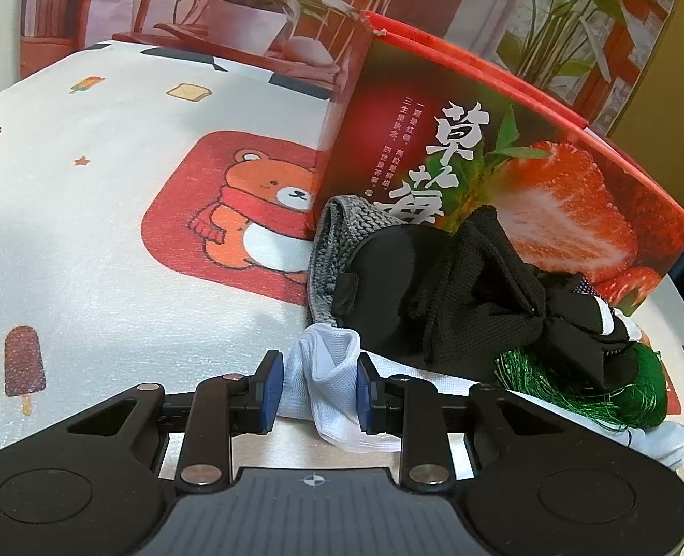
Determine whether the white cloth at (63, 230) is positioned farther from the camera than the white sock at (330, 380).
A. No
B. Yes
=> B
Estimate how far the white cloth at (63, 230) lies from the surface at (77, 512) in the physical scene.
A. 0.103 m
B. 0.205 m
C. 0.026 m
D. 0.052 m
=> B
Distance from camera: which is greater, the green tassel at (633, 385) or the surface at (540, 37)?
A. the green tassel at (633, 385)
B. the surface at (540, 37)
=> B
Please tell me the depth of the red strawberry box at (504, 152) as seen from the camera.
A. 0.206 m
B. 0.117 m
=> A
How far off is the surface at (77, 512) from whoever took this picture?
A. 0.043 m
B. 0.204 m
C. 0.094 m
=> A
What's the camera's distance to the surface at (588, 307)?
A. 0.380 m
B. 0.124 m
C. 0.217 m
D. 0.071 m
=> C
Which of the surface at (556, 316) or the surface at (332, 55) is the shorter distance from the camera?
A. the surface at (332, 55)
B. the surface at (556, 316)
=> B
I'd like to know which is nearer the camera: the surface at (448, 408) or the surface at (125, 339).
A. the surface at (125, 339)
B. the surface at (448, 408)
=> B
